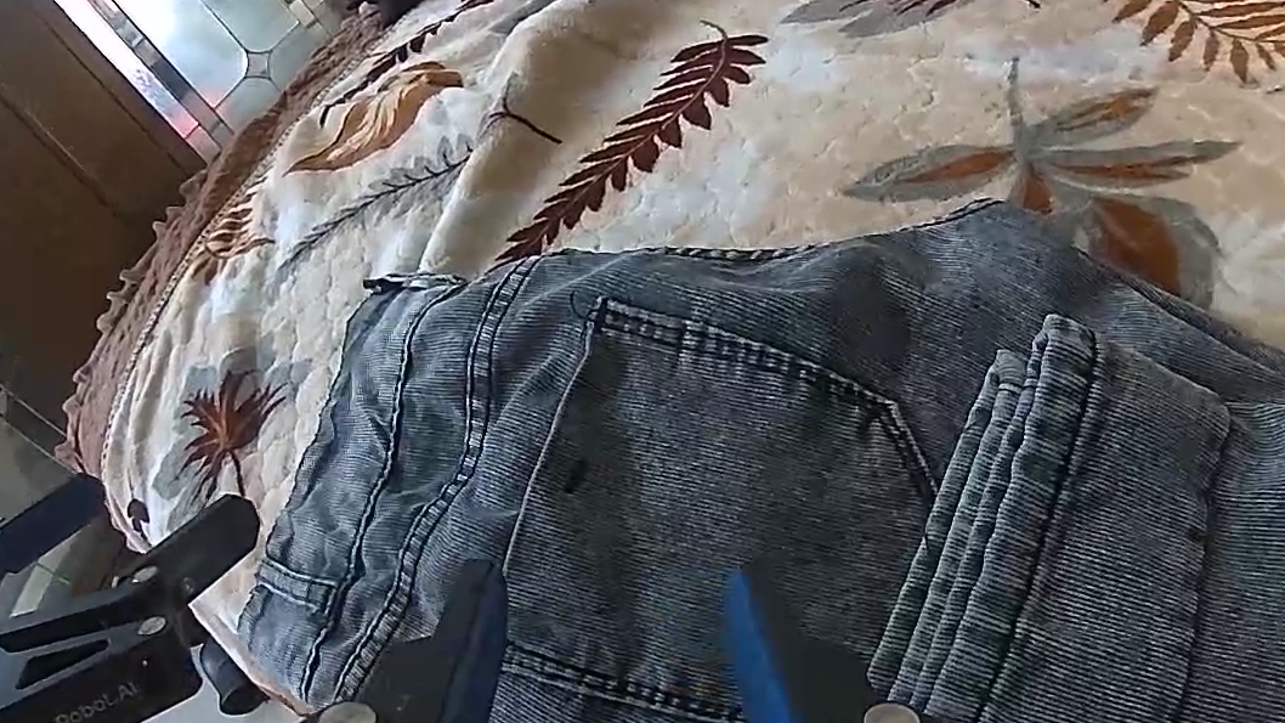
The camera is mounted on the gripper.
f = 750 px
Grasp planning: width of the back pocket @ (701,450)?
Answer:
roughly 10.6 centimeters
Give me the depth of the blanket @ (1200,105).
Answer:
That's 23.3 centimeters.
